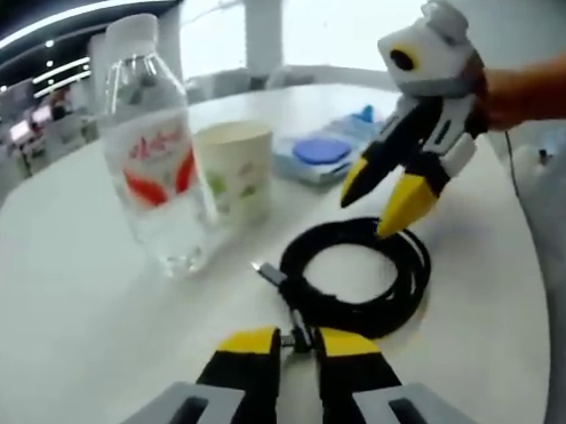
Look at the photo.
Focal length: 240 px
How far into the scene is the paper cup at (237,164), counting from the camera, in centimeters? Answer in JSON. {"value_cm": 18.1}
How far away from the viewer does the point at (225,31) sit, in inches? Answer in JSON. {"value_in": 111.5}
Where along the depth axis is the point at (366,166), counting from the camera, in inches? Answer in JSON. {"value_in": 7.7}
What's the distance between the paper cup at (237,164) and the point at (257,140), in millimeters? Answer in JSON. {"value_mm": 24}
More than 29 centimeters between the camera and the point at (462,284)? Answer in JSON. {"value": false}
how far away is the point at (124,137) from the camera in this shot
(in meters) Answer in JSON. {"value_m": 0.104}
